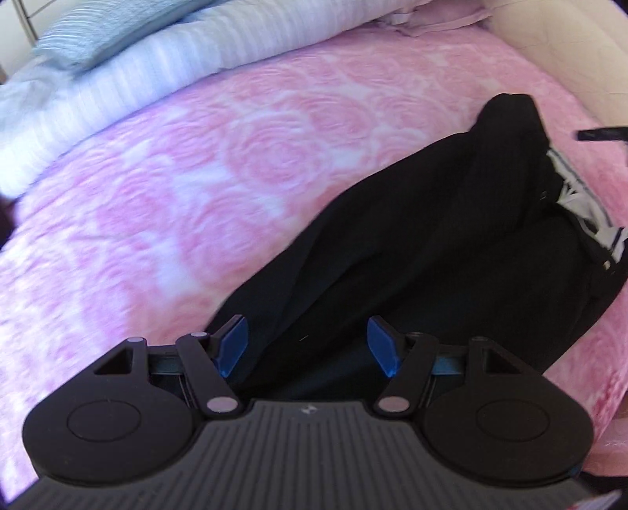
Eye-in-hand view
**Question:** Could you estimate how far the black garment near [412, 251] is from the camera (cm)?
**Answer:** 28.7 centimetres

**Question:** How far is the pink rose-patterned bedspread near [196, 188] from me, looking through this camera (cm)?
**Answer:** 32.6 centimetres

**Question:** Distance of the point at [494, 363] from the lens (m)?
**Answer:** 0.076 metres

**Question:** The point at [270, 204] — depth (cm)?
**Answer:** 31.6 centimetres

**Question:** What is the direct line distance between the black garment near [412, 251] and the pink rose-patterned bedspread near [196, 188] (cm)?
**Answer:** 25.6 centimetres

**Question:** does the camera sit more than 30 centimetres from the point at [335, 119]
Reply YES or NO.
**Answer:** YES

